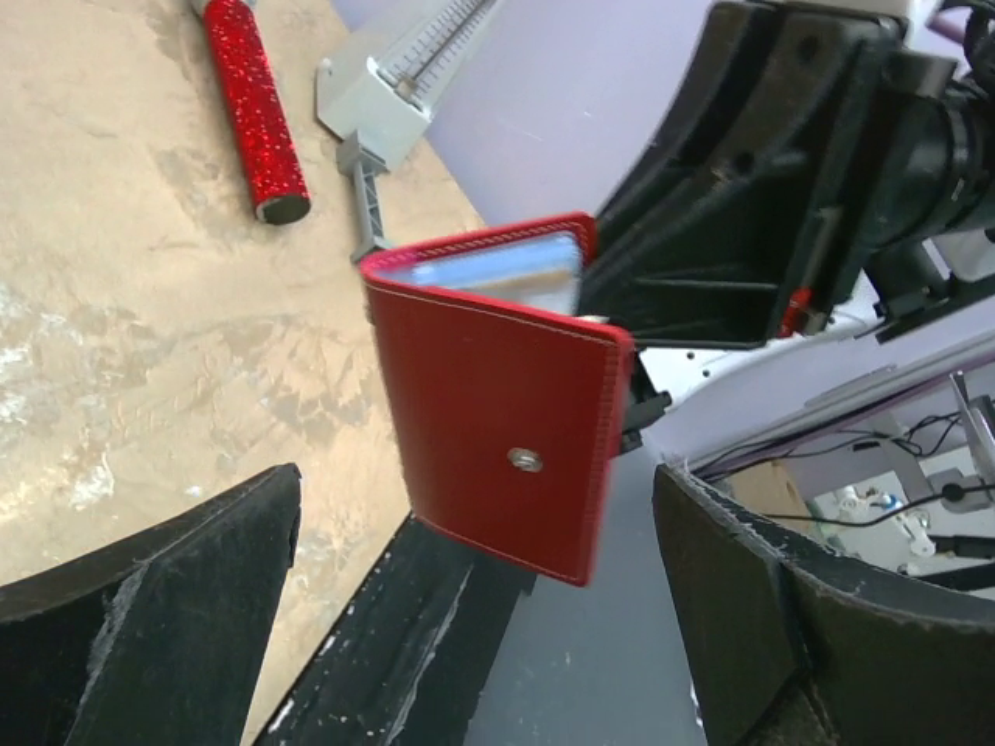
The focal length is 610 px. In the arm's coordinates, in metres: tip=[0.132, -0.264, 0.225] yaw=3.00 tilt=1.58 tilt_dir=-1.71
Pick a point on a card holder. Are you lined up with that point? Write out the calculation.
Card holder: pixel (509, 392)
Spot straight below the gripper: (111, 666)
Gap right in the picture ≈ 0.005 m
Gap up in the picture ≈ 0.027 m
Picture right, in the arm's axes = (cos(yaw), sin(yaw)) = (cos(3.00), sin(3.00)) = (-0.990, 0.141)
Picture up, in the arm's axes = (-sin(yaw), cos(yaw)) = (-0.141, -0.990)
Move = gap right × picture right + gap up × picture up = 0.005 × (-0.990, 0.141) + 0.027 × (-0.141, -0.990) = (-0.009, -0.026) m
Goal = tip + move = (0.132, -0.264) + (-0.009, -0.026) = (0.123, -0.290) m
Distance to move = √((-0.009)² + (-0.026)²) = 0.028 m
Lined up (within 0.02 m)? 0.028 ≥ 0.02, so no
